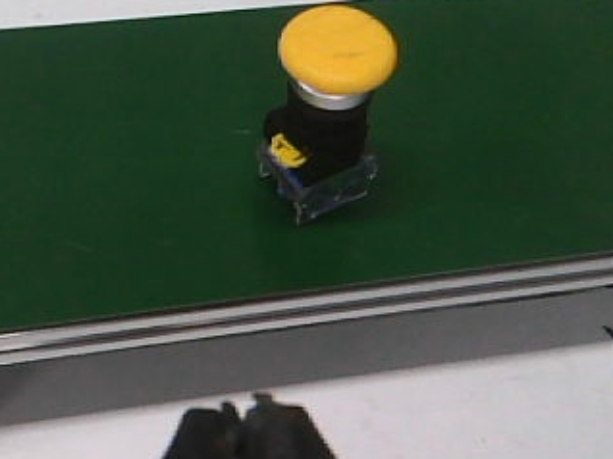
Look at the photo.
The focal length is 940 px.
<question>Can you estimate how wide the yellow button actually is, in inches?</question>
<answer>about 1.5 inches</answer>
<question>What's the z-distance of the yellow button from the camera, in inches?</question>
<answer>about 12.1 inches</answer>
